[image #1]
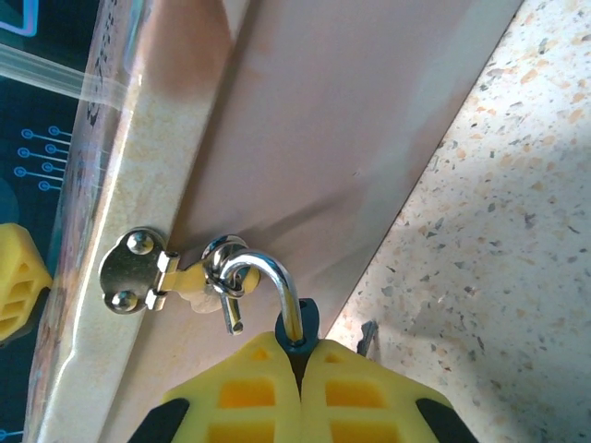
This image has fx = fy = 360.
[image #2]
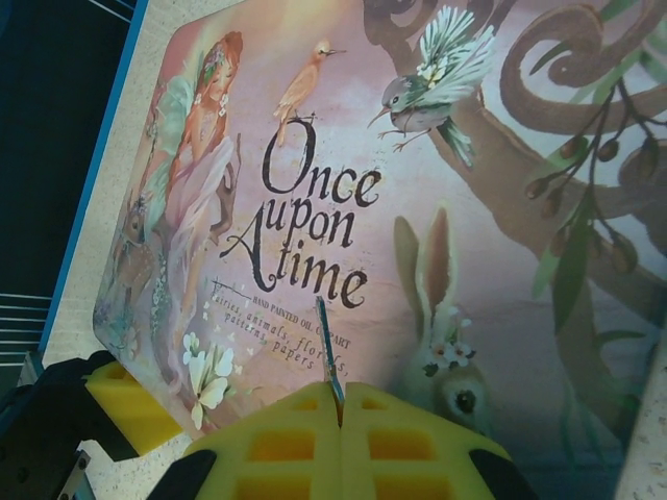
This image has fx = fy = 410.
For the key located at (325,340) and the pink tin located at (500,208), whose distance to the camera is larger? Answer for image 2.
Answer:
the key
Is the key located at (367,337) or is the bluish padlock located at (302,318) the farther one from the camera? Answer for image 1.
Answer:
the key
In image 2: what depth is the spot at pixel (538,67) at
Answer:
0.087 m
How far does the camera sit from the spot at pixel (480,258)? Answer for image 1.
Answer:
0.096 m
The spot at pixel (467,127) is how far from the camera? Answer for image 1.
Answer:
0.104 m
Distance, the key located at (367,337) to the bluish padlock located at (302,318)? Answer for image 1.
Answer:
0.043 m
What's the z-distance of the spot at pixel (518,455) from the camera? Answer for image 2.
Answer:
0.078 m
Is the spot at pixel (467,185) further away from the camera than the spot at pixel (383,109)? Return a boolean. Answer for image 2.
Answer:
false
